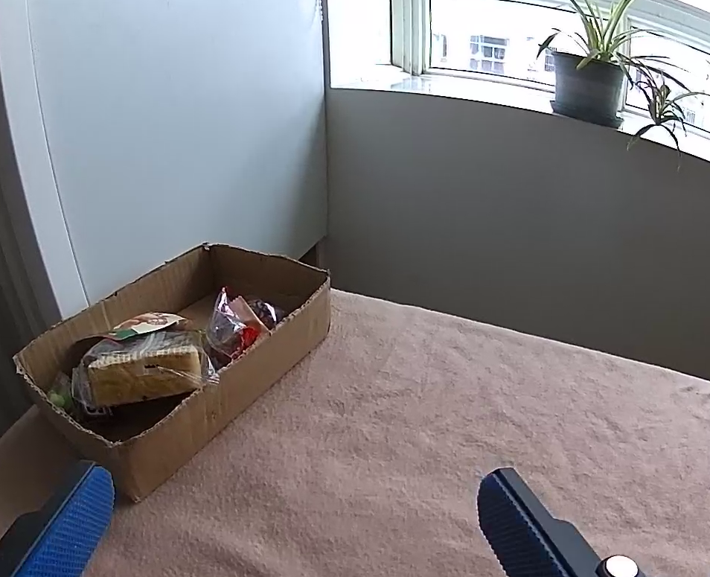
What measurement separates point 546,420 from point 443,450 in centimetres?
10.1

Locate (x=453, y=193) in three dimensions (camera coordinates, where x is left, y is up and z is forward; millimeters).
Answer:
(-192, 184, 858)

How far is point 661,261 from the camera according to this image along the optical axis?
752 millimetres

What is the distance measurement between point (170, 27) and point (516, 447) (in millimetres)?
545

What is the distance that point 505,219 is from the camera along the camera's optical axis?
2.765 feet

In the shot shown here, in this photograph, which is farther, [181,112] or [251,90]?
[251,90]

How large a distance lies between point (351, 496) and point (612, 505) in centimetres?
19.9

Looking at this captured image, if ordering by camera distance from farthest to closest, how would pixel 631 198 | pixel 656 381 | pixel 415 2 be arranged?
1. pixel 415 2
2. pixel 631 198
3. pixel 656 381

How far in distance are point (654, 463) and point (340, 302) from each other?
0.357 m

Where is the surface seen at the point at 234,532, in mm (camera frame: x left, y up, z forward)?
(73, -153, 251)

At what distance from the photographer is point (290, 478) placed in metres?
0.292

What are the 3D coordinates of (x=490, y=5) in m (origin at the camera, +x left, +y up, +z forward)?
(-0.488, 0.962, 1.294)

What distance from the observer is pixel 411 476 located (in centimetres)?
30.3

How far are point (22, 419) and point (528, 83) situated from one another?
1.620m

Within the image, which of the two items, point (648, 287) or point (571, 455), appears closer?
point (571, 455)

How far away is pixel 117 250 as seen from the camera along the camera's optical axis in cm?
43.6

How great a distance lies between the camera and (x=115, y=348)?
31.8cm

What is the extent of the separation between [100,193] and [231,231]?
258 mm

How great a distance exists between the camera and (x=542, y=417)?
356 millimetres

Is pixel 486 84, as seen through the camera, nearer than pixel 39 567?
No

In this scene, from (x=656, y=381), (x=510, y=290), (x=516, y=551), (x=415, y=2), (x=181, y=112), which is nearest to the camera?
(x=516, y=551)

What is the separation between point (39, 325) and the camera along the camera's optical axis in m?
0.395

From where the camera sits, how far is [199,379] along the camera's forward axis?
28.5cm
